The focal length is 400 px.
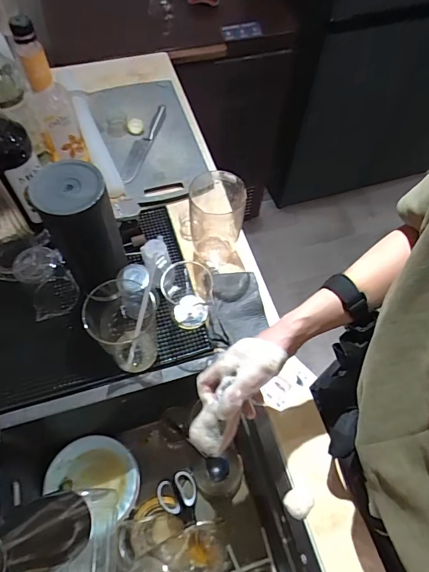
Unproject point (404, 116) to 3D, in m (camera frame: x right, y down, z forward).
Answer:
(0.711, -0.633, 1.490)

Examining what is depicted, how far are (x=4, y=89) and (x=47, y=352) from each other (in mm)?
433

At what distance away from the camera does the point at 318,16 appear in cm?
102.7

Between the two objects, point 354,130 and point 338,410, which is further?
point 354,130

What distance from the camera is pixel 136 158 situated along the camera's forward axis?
2.560 ft

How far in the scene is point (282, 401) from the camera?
1.889 feet

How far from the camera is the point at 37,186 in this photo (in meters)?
0.473

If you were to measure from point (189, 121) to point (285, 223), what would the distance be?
2.762ft

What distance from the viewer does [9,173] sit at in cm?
58.7

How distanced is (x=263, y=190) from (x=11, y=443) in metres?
1.222

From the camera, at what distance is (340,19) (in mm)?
1048

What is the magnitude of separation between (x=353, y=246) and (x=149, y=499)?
1.219 metres

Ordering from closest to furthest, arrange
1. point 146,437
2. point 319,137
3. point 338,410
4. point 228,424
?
point 228,424 → point 338,410 → point 146,437 → point 319,137

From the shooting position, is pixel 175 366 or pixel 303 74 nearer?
pixel 175 366

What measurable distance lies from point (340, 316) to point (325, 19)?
94.1 centimetres

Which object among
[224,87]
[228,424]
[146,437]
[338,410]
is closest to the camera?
[228,424]

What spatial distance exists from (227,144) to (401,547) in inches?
47.21

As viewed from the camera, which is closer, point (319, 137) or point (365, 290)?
point (365, 290)

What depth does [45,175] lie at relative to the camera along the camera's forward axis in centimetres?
48.3

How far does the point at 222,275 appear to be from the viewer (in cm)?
66.1

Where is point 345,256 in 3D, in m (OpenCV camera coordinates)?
(0.507, -0.116, 1.547)

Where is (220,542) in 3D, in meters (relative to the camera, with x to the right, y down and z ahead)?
(0.009, 0.405, 0.629)

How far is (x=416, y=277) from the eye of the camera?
35.3cm
